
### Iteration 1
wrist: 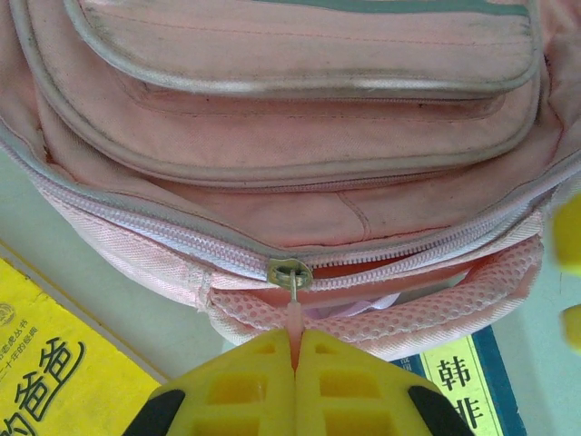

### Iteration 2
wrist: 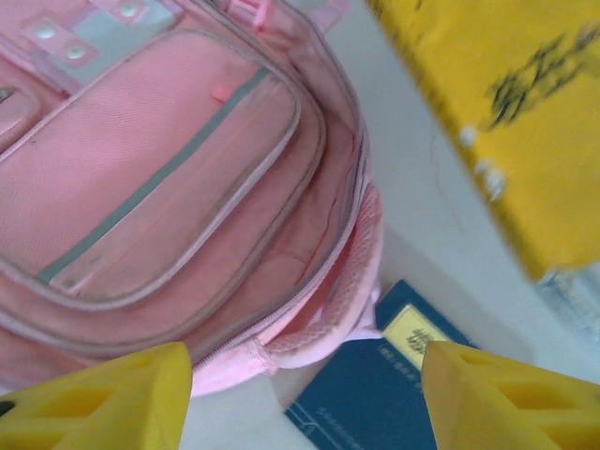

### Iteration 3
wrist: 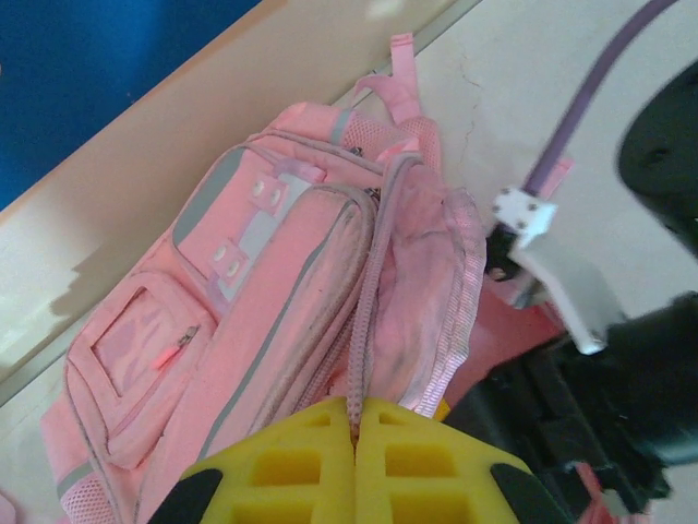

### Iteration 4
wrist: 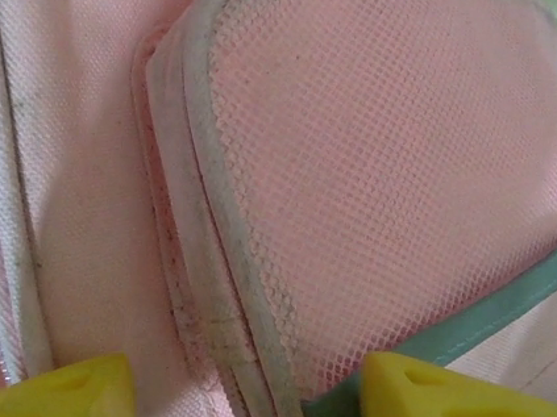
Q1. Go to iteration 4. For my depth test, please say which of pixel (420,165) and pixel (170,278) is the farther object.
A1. Pixel (420,165).

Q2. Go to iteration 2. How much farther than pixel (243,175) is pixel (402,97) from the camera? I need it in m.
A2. ~0.130 m.

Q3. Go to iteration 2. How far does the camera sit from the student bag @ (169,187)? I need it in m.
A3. ~0.240 m.

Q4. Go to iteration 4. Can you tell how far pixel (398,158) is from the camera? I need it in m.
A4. ~0.116 m.

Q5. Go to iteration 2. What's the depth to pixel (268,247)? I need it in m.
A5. ~0.249 m.

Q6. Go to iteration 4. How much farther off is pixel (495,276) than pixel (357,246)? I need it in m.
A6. ~0.028 m.

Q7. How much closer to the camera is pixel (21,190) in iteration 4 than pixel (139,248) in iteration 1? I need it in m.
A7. 0.032 m.

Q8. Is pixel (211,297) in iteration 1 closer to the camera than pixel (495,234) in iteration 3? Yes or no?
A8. Yes.

